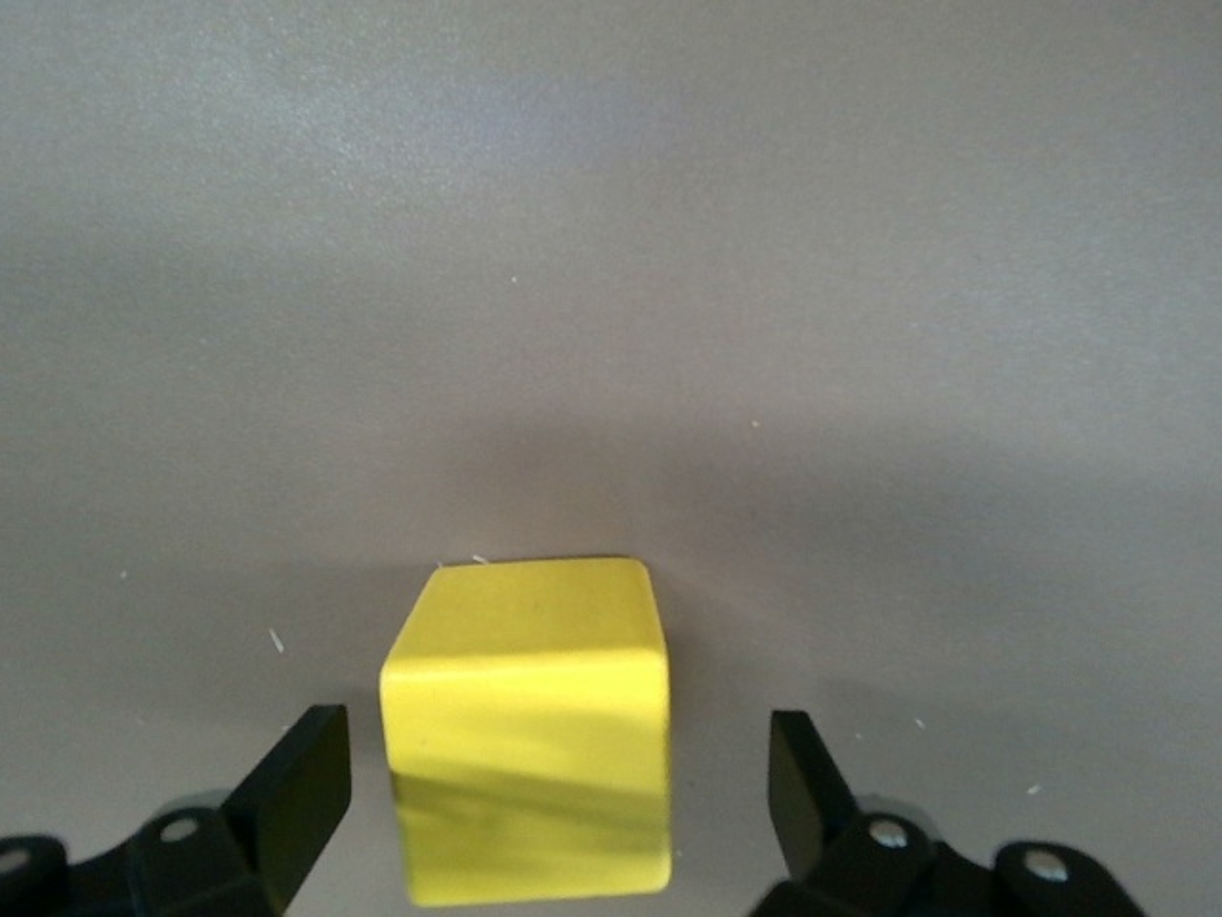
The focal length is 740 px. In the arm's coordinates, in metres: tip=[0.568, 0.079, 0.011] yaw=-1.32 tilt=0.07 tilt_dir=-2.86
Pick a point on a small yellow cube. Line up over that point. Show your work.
Small yellow cube: at (531, 747)
Going straight down, the gripper lands at: (567, 730)
Offset right in the picture ≈ -0.003 m
Offset up in the picture ≈ 0.015 m, ignoring height (the point only appears below the landing spot because of the viewpoint)
Picture right, in the arm's axes = (cos(yaw), sin(yaw)) = (cos(-1.32), sin(-1.32)) = (0.248, -0.969)
Picture up, in the arm's axes = (-sin(yaw), cos(yaw)) = (0.969, 0.248)
Move = offset right × picture right + offset up × picture up = -0.003 × (0.248, -0.969) + 0.015 × (0.969, 0.248) = (0.014, 0.007) m
Goal = tip + move = (0.568, 0.079) + (0.014, 0.007) = (0.582, 0.086) m
Length of the move = √(0.014² + 0.007²) = 0.016 m
Lined up before the move (within 0.02 m)? 0.016 < 0.02, so yes
